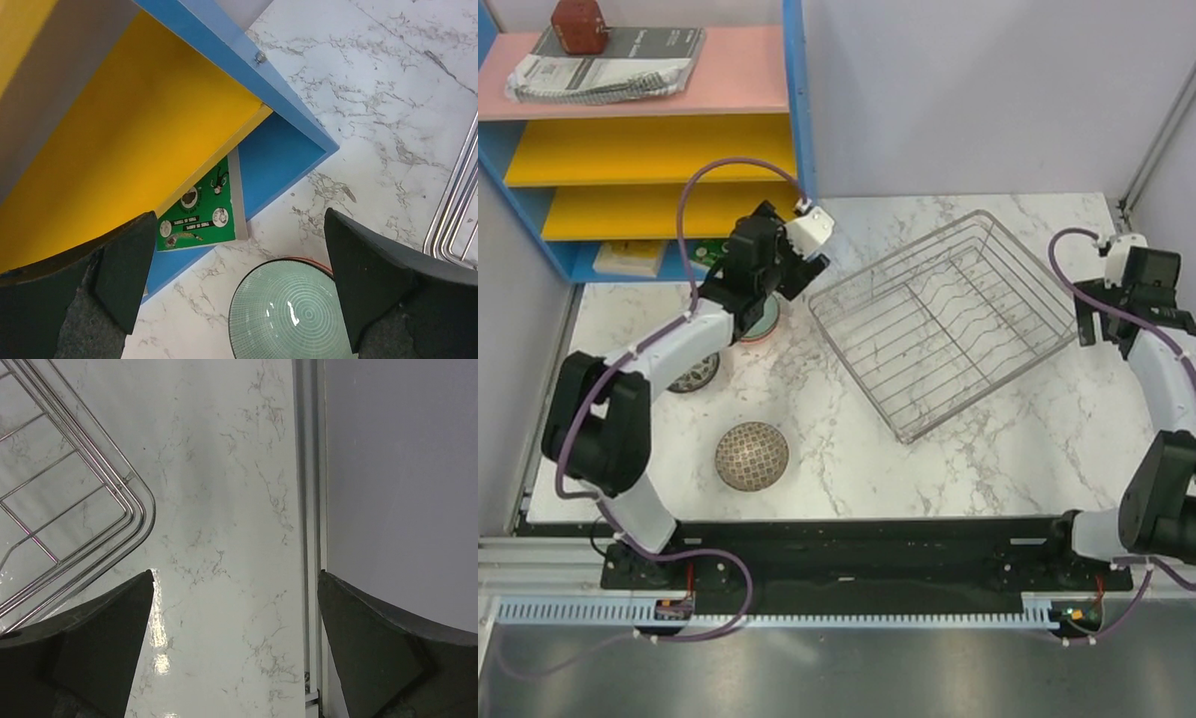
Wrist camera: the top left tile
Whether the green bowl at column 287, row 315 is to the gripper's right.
yep
